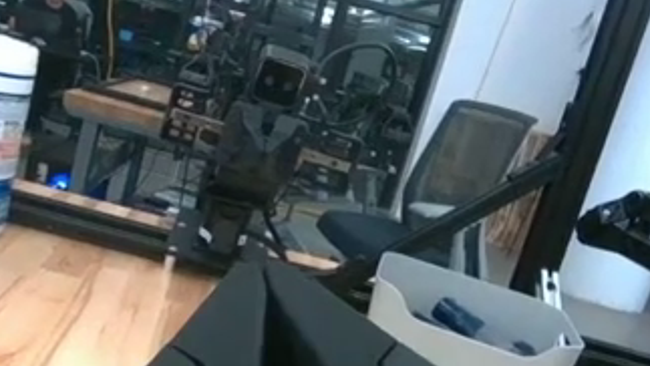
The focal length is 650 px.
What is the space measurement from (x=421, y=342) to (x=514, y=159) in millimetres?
2029

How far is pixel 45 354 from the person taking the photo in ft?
1.58

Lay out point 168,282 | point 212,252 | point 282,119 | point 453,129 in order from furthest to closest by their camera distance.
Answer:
point 453,129 > point 212,252 > point 168,282 > point 282,119

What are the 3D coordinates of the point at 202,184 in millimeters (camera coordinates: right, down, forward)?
(-145, 1, 757)

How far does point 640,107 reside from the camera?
4354mm

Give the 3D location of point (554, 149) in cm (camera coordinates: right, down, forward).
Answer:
(25.4, -3.8, 79.5)

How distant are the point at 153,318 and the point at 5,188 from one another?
8.76 inches

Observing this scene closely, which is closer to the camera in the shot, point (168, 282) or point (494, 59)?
point (168, 282)

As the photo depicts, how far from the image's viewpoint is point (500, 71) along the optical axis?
4.85 metres

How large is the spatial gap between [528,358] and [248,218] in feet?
1.06

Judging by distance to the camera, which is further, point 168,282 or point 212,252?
point 212,252

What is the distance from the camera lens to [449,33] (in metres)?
4.85

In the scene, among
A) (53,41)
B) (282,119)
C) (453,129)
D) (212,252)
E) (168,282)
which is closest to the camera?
(282,119)

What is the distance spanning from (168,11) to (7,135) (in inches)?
164.42

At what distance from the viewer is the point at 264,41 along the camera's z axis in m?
0.67

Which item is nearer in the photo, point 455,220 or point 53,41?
point 455,220

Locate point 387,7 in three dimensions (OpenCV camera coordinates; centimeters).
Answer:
(43.2, -128.2, 486.7)

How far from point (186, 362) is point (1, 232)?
2.274 feet

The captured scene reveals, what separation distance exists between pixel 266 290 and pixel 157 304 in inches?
22.84

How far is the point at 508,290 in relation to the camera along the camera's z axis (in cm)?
76.6

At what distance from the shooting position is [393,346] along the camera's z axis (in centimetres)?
7.7

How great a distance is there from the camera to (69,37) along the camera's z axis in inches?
151.74

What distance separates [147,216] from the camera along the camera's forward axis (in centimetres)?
88.9
